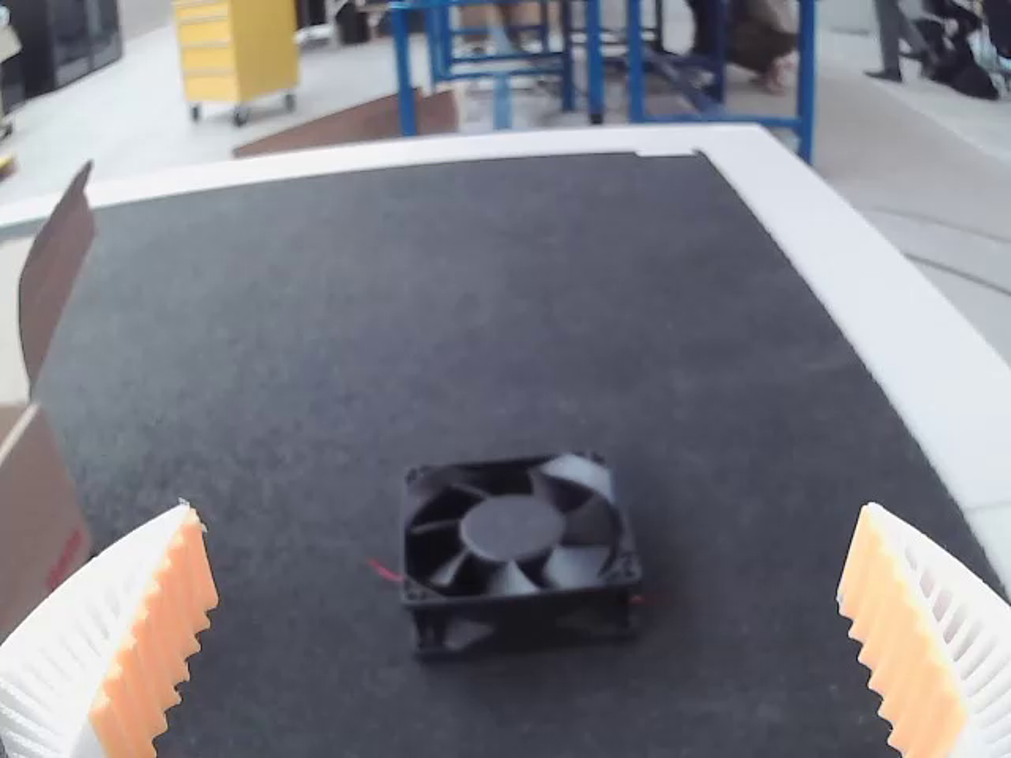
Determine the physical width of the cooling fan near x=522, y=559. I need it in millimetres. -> about 92 mm
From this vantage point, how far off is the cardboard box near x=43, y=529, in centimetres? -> about 33.8 cm
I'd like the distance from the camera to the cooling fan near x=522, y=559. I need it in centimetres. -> about 34.1 cm
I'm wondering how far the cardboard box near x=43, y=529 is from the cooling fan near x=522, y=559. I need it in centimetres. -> about 21.8 cm
